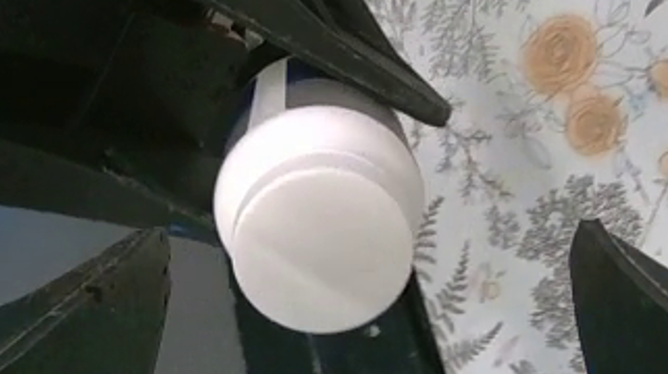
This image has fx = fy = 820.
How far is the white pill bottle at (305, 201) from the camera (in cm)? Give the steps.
Physical span: about 4.6 cm
Edges: (224, 164), (413, 250)
Span in pixels = sqrt((413 - 224)^2 + (250 - 164)^2) = 208 px
Distance = focal length * physical span / span in pixels = 820 * 4.6 / 208 = 18.1 cm
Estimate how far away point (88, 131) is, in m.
0.237
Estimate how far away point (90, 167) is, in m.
0.217
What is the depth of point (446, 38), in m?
0.439
